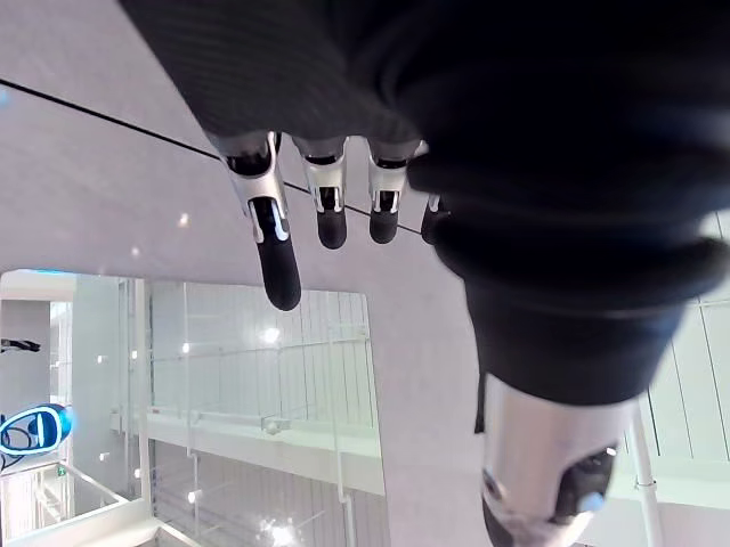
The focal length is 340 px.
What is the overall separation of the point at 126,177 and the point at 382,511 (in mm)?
802

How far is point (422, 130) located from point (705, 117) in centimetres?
4.0

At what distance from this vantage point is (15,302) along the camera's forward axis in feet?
1.082

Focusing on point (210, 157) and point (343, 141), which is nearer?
point (343, 141)

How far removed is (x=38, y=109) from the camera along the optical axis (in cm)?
35.6

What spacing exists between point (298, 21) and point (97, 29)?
0.542 meters

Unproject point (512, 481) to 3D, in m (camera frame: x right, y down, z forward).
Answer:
(0.040, 0.056, 0.100)

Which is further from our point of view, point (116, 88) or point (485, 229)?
point (116, 88)

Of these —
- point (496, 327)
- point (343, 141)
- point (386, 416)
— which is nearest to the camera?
point (496, 327)

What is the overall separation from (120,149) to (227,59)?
1.534 ft

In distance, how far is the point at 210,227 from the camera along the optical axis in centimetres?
50.1

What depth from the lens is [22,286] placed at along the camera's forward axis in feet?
1.097

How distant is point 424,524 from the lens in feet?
2.699

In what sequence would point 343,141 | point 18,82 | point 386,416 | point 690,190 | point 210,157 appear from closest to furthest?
point 690,190, point 343,141, point 18,82, point 210,157, point 386,416

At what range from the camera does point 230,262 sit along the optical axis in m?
0.523

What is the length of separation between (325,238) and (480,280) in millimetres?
131

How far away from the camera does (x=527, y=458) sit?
0.300ft

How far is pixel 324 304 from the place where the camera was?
0.696 m

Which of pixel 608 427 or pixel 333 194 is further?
pixel 333 194

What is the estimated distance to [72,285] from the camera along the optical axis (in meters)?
0.366

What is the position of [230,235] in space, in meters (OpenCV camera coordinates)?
(-0.219, -0.079, 0.526)

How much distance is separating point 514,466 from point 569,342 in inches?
1.91

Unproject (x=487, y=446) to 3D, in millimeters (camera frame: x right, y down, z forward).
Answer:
(34, 47, 104)
